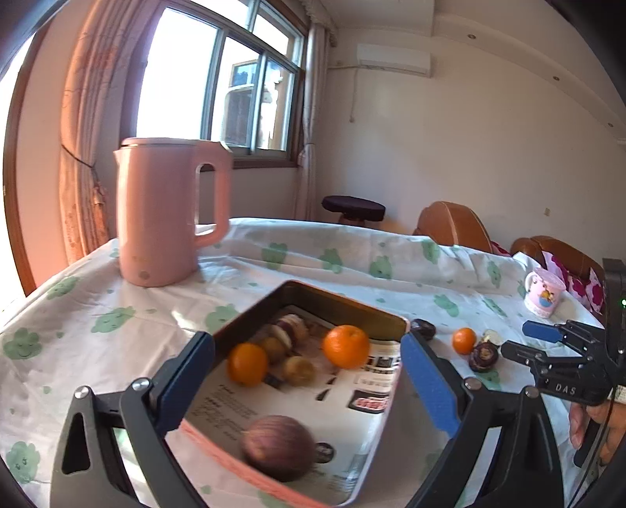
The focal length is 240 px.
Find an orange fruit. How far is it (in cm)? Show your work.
Location: (346, 342)
Edge pixels: (322, 347), (369, 347)
Size in pixels = 369 - 322 = 47 px
Physical size: about 4.5 cm
Depth = focal length * physical size / size in pixels = 240 * 4.5 / 47 = 23.0 cm
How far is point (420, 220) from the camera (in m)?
2.009
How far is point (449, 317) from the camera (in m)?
0.317
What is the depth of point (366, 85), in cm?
196.3
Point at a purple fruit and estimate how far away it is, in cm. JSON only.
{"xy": [277, 445], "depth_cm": 10.5}
